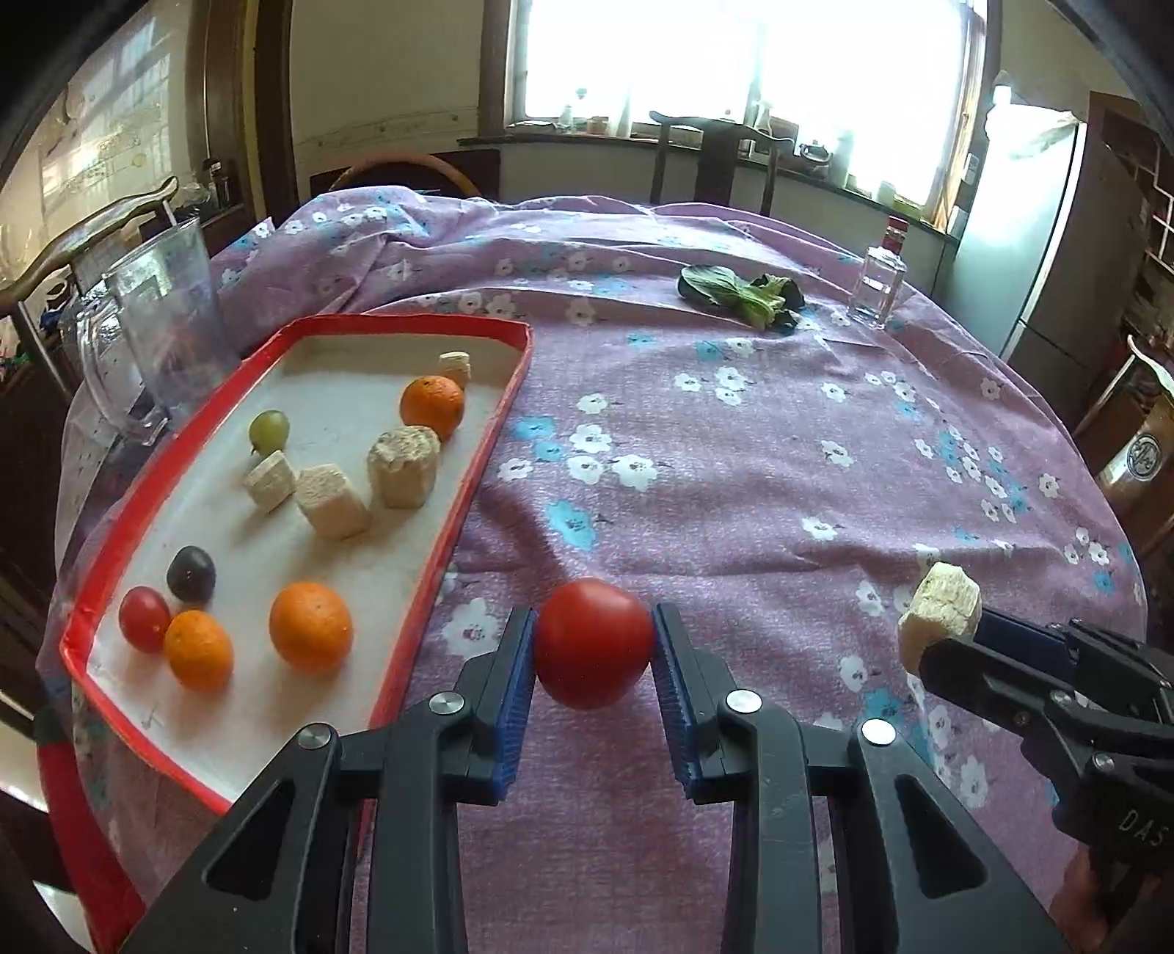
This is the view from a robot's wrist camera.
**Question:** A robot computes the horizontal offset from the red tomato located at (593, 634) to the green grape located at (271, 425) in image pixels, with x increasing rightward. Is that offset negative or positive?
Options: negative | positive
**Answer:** negative

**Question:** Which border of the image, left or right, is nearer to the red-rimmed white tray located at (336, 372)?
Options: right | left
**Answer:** left

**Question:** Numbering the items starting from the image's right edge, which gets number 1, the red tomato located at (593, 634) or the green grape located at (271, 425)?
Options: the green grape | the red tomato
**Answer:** the red tomato

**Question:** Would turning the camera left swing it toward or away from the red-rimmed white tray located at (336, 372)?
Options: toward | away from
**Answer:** toward

